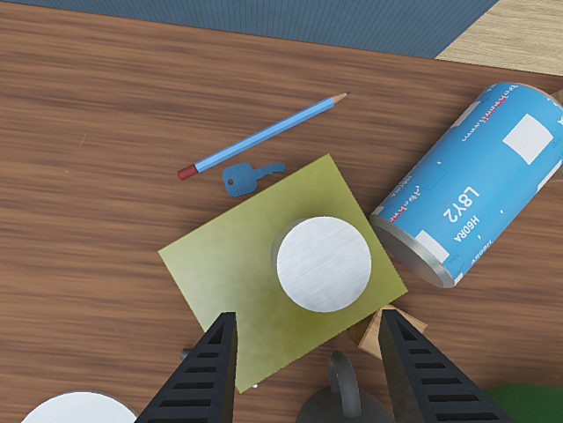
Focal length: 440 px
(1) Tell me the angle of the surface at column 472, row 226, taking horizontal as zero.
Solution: 13 deg
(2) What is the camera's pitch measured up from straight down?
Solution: 4 deg
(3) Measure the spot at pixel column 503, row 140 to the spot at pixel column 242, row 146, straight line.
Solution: 6.3 inches
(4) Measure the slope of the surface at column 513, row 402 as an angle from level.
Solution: 82 deg
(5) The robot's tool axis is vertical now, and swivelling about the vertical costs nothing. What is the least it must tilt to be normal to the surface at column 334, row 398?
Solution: 86 deg
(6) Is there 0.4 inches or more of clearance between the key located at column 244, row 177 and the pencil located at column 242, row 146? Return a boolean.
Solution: false
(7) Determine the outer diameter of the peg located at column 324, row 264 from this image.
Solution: 1.6 inches
